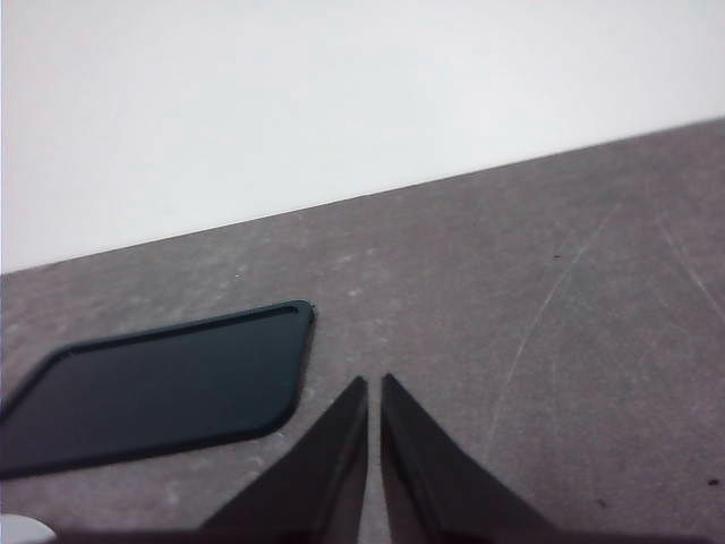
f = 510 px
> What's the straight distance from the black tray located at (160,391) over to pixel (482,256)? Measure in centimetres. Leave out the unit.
30.7
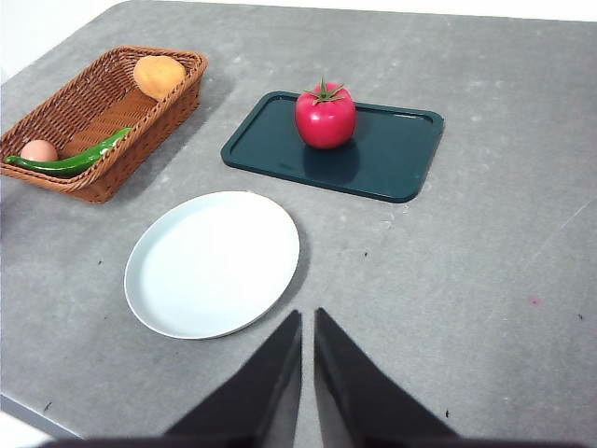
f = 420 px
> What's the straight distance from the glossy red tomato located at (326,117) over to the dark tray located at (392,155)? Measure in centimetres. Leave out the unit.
9.6
